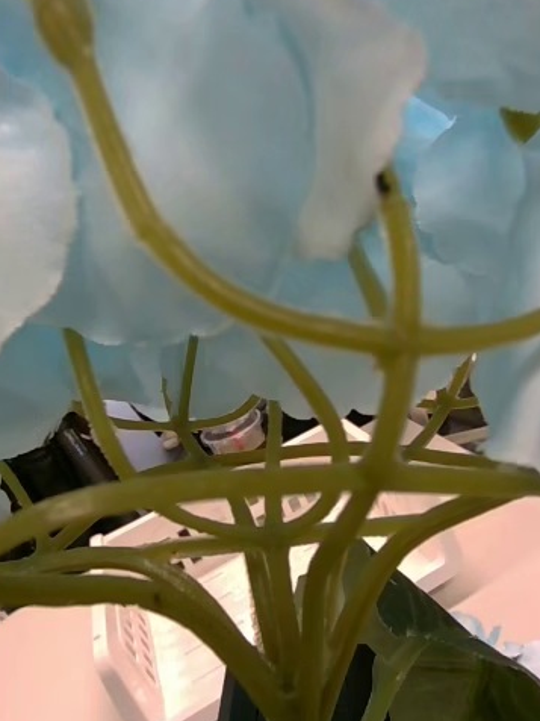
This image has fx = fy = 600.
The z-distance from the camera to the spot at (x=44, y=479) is 1134 millimetres.
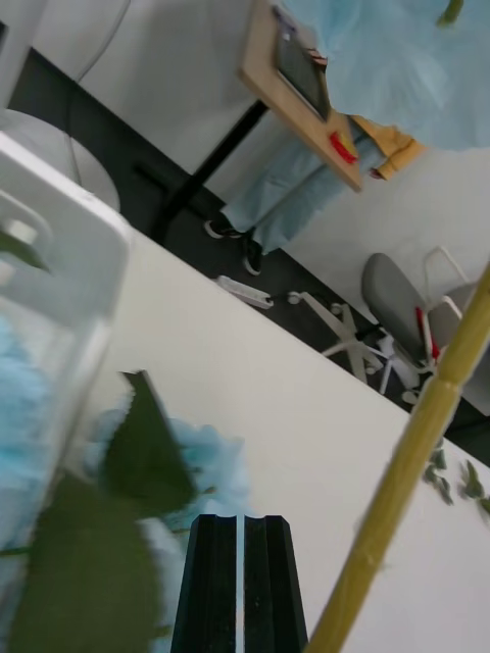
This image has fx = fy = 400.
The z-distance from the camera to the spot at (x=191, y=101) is 1706 millimetres.
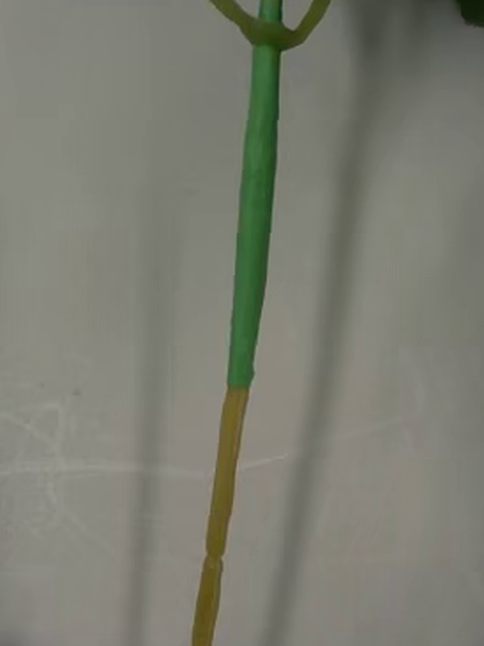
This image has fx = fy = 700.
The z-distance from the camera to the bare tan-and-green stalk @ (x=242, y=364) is 110 millimetres.
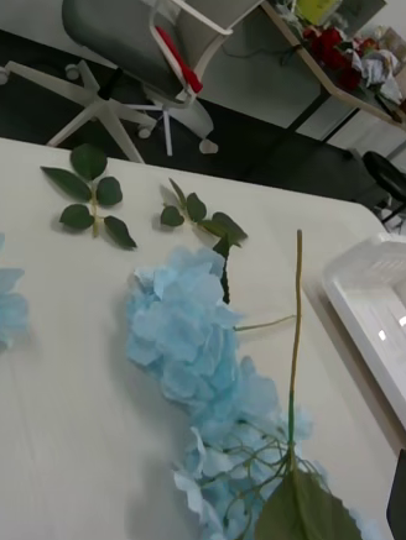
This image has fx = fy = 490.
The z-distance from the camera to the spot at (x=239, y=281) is 608 millimetres.
